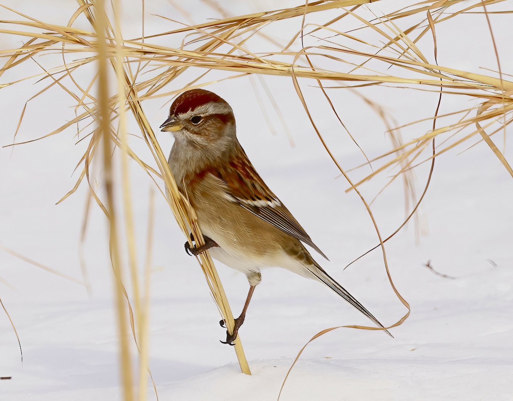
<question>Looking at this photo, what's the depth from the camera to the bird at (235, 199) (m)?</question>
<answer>0.384 meters.</answer>
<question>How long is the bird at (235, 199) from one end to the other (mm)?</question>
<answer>140 millimeters.</answer>
